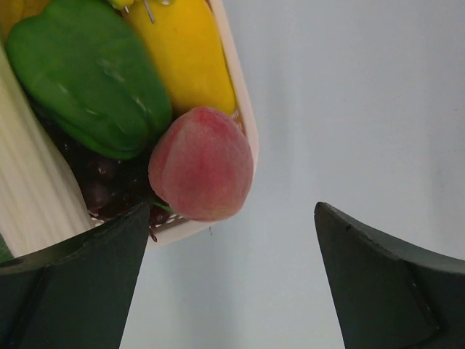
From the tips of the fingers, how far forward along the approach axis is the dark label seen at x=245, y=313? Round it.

dark label not found

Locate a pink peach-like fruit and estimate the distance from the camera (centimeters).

x=200, y=164, 17 cm

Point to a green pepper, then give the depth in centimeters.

x=88, y=73, 16 cm

